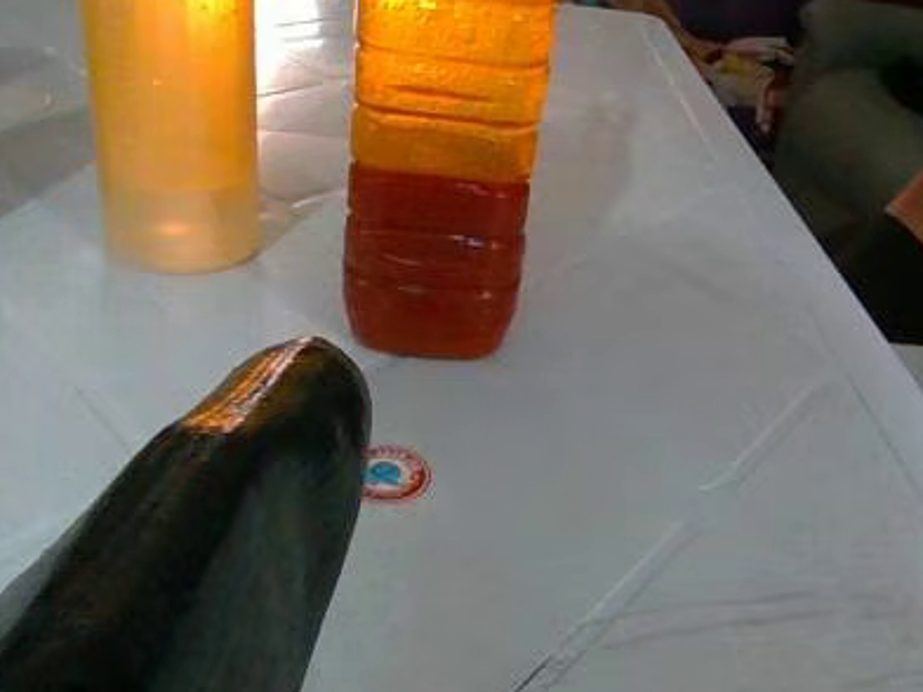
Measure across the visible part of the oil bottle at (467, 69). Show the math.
Real size ≈ 5.2 cm
Edge pixels: (357, 64), (550, 74)
Apparent size = sqrt((550 - 357)^2 + (74 - 64)^2) = 193 px
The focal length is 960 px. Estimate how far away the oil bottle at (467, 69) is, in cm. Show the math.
Distance from the camera = focal length * real size / apparent size = 960 * 5.2 / 193 = 25.9 cm
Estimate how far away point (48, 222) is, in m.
0.331
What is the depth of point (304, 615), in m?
0.083
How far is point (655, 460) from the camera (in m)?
0.263
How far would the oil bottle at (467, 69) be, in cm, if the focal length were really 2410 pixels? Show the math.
Distance from the camera = focal length * real size / apparent size = 2410 * 5.2 / 193 = 64.9 cm
